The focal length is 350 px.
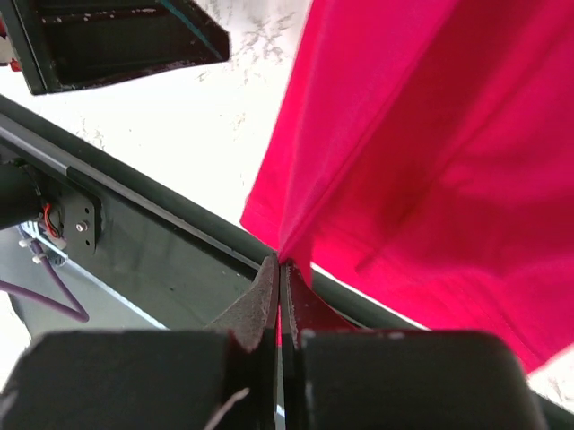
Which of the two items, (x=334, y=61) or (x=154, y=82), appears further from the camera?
(x=154, y=82)

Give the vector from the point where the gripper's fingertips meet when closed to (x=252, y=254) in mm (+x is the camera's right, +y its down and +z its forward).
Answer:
(-24, 11, 133)

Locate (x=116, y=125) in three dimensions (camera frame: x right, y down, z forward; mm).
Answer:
(-143, -76, 295)

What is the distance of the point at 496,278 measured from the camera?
191 mm

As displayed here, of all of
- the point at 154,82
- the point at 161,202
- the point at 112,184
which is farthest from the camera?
the point at 112,184

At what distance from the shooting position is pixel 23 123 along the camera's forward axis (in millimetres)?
360

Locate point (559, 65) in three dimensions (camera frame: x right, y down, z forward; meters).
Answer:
(0.118, -0.064, 0.149)

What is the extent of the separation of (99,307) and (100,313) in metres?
0.011

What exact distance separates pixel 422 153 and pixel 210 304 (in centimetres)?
22.3

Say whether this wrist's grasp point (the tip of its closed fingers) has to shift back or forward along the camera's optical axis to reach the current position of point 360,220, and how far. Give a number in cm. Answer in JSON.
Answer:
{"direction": "forward", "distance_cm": 7.3}

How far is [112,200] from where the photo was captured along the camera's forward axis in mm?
331

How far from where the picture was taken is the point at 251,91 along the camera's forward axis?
0.226m

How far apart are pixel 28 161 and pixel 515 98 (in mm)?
426

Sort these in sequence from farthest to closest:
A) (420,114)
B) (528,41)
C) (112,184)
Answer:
(112,184) > (420,114) > (528,41)

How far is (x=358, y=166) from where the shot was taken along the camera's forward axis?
0.670ft

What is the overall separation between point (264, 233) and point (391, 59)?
0.460 ft

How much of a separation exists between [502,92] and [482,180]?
0.043 metres

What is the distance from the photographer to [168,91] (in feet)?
0.843

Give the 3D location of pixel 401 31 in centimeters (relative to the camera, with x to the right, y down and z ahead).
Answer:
(5.7, -9.0, 17.0)

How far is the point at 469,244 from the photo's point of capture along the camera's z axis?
19.2 cm

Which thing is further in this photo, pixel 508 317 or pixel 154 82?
pixel 154 82

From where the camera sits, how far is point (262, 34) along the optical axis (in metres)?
0.209

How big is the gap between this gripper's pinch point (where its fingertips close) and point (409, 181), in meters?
0.096

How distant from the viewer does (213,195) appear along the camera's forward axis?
27.3cm

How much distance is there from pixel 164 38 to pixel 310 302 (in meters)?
0.126

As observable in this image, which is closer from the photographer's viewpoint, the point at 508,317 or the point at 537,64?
the point at 537,64

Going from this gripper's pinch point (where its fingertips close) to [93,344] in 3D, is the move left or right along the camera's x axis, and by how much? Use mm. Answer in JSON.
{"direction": "left", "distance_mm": 17}
